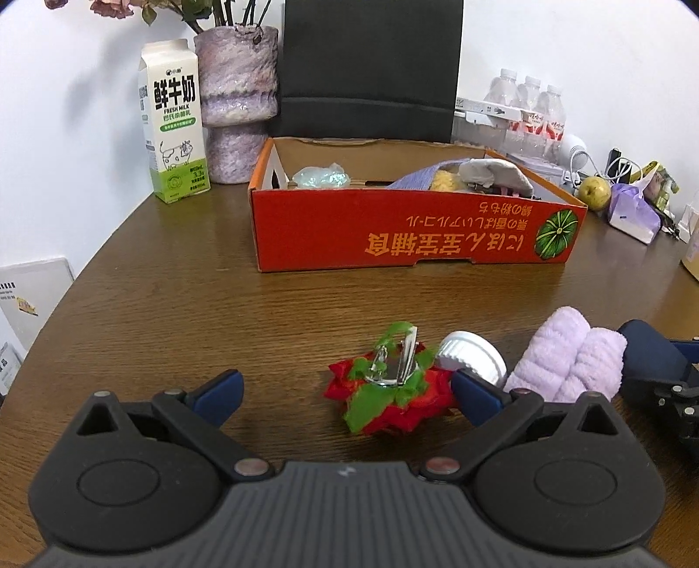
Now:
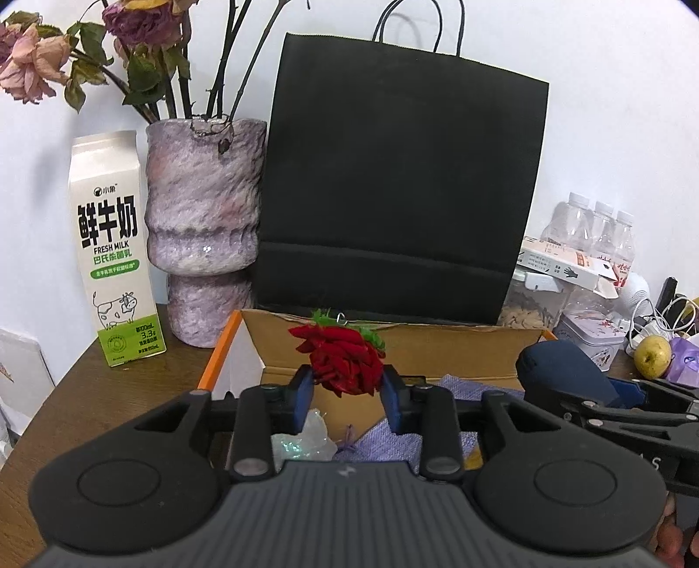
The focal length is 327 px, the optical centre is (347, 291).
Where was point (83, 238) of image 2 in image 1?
[157, 103]
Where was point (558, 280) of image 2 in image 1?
[490, 117]
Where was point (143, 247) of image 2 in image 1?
[199, 109]
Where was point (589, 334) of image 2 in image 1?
[529, 162]
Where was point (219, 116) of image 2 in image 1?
[251, 24]
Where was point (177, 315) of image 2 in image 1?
[218, 162]
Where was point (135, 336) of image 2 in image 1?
[188, 175]
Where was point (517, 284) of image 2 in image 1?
[460, 119]
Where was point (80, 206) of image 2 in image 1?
[155, 82]
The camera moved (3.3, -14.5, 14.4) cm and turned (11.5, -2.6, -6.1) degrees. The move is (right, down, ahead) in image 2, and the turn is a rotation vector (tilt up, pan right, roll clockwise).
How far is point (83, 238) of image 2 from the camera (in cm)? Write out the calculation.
In image 1: (157, 103)
Lens distortion: too large to triangulate
Depth by eye ~ 21.5 cm
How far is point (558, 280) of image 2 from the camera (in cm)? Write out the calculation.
In image 1: (490, 117)
Lens distortion: too large to triangulate
Depth by eye ~ 31.0 cm
